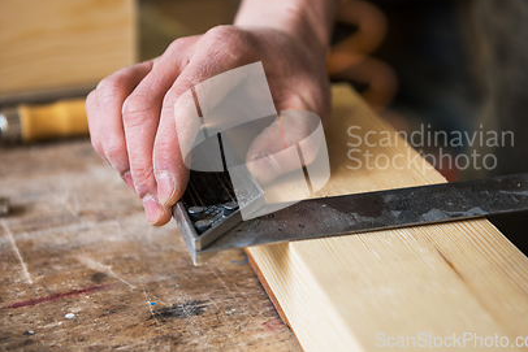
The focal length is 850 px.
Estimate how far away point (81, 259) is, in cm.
41.4
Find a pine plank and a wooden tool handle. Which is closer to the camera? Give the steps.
Pine plank: pixel (407, 270), depth ≈ 35.7 cm
Wooden tool handle: pixel (53, 120), depth ≈ 53.5 cm
Compare the depths: 35.7 < 53.5
Closer: pine plank
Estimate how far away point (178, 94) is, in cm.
38.7
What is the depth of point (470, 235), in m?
0.379
